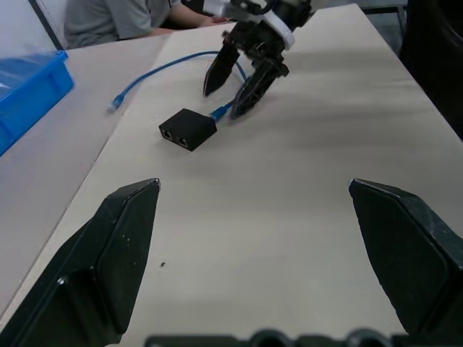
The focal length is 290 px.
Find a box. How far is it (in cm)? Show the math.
Position in the image: (187, 128)
Opposite edges: (171, 142), (204, 115)
Apparent size = √((204 - 171)² + (142 - 115)²) = 43 px
True size ≈ 5.0 cm
Depth = focal length × true size / apparent size = 290 × 5.0 / 43 = 33.7 cm
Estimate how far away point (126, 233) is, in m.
0.07
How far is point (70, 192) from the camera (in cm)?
31.7
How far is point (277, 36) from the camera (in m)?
0.30
